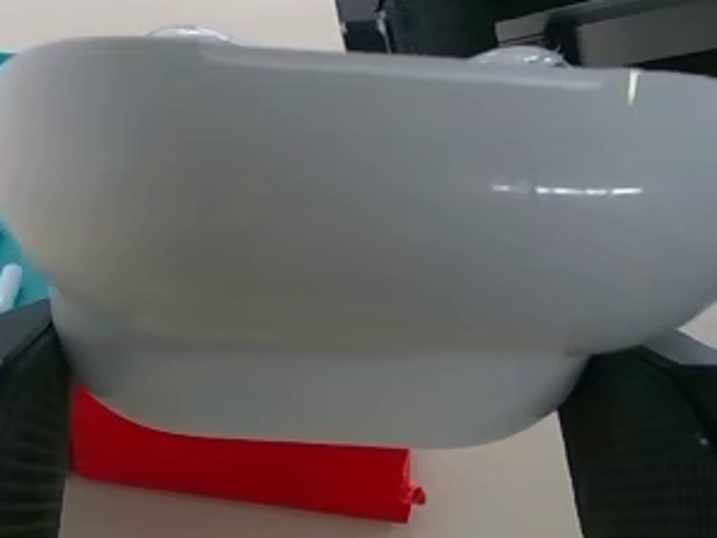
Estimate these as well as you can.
Q: At what distance from the camera does the surface at (351, 160) appear?
[A] 11.2 centimetres [B] 6.8 centimetres
A: B
Q: Are the camera and the surface at (124, 201) separated by more than 10 centimetres?
[A] Yes [B] No
A: B
Q: What depth does the camera see the surface at (452, 326) at?
[A] 7.6 centimetres [B] 12.3 centimetres
A: A
Q: Tell me how far into the scene the surface at (496, 25) sits, measured from the camera.
[A] 16.2 centimetres [B] 25.0 centimetres
A: A
Q: depth of the surface at (655, 375)
[A] 13.0 centimetres [B] 3.5 centimetres [C] 5.4 centimetres [D] 8.4 centimetres
A: D
